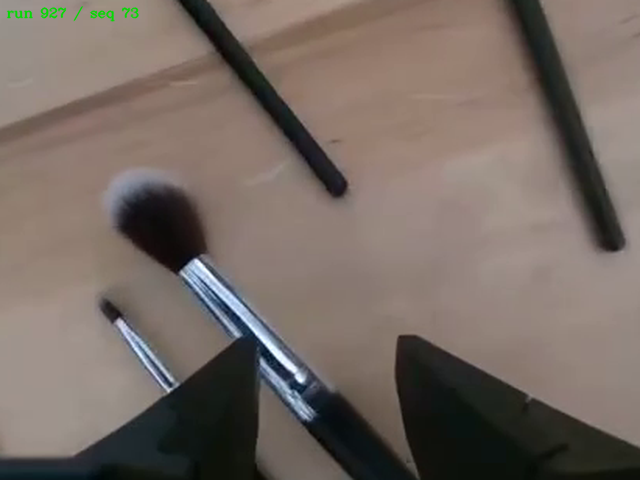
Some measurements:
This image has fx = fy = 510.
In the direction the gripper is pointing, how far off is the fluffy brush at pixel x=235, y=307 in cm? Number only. 1.6
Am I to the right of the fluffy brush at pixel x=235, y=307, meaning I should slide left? Yes.
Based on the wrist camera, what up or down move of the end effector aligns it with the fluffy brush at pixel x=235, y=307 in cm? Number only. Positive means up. +0.6
